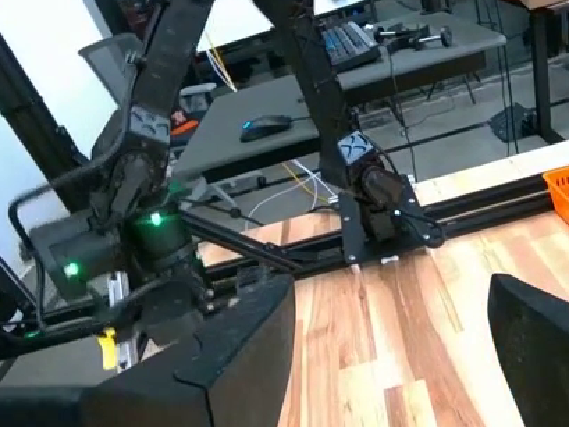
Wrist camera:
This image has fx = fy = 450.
### Let me know the depth of pixel (x=310, y=419). Round it.
18 inches

### Range to pixel (x=20, y=109)? Round it.
22 inches

### How far away does pixel (x=79, y=175) sit from the point where this was shot? Round it.
18 inches

### Checking: how far is pixel (x=3, y=3) from my camera right now? Round it.
113 inches

### Work out how far pixel (x=121, y=281) is from the camera's viewpoint. Round it.
19 inches

### I want the one farther from the camera, pixel (x=395, y=320) or pixel (x=494, y=89).
pixel (x=494, y=89)

### Kindly provide the distance between pixel (x=395, y=320) and pixel (x=20, y=109). Round it.
19 inches

